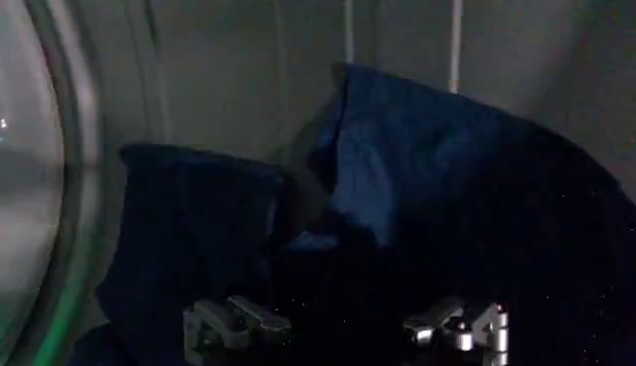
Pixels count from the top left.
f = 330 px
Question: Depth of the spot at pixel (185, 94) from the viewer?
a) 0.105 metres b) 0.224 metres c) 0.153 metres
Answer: b

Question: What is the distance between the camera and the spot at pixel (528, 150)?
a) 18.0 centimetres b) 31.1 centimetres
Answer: a

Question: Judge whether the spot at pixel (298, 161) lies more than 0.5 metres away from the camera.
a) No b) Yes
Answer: a

